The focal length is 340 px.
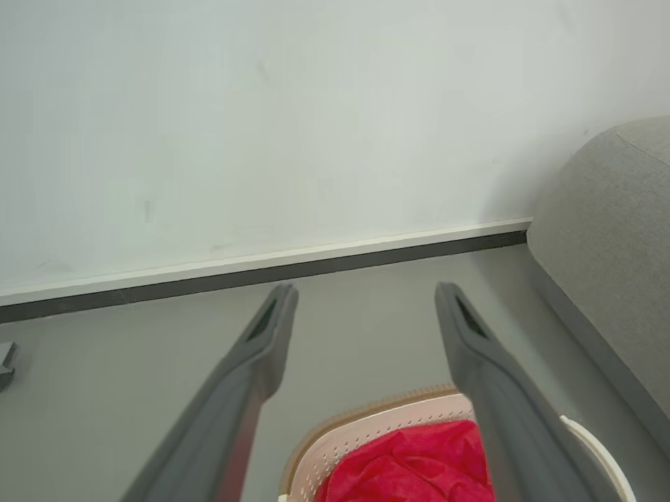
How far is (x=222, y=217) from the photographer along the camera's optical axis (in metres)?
0.584

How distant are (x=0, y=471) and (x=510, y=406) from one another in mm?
674

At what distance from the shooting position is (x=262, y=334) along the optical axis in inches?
3.36

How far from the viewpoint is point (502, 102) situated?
0.537 meters

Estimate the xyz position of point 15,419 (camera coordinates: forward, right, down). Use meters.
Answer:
(0.498, -0.473, 0.249)

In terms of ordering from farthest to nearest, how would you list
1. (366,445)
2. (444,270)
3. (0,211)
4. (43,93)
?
1. (444,270)
2. (0,211)
3. (43,93)
4. (366,445)

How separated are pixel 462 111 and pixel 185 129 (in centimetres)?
41.4

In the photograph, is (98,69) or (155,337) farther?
(155,337)

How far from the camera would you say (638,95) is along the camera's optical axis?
56.7 cm

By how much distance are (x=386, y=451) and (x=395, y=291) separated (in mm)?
331

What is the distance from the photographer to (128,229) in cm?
56.7

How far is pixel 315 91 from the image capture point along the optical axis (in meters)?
0.482

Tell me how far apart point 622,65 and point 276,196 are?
61.6 centimetres

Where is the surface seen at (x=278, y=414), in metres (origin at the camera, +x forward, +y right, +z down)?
(0.493, -0.083, 0.241)

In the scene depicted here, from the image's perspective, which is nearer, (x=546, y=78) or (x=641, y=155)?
(x=641, y=155)

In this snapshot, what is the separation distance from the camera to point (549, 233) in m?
0.525

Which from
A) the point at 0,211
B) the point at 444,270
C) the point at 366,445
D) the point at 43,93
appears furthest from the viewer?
the point at 444,270

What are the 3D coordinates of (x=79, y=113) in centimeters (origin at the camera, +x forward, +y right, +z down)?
(44.9, -32.4, -17.4)

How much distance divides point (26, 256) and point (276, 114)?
46.7 centimetres

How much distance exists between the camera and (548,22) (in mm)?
469

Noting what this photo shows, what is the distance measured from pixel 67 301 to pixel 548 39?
905 millimetres

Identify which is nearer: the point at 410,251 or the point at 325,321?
the point at 325,321

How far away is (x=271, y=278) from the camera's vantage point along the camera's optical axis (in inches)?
26.89
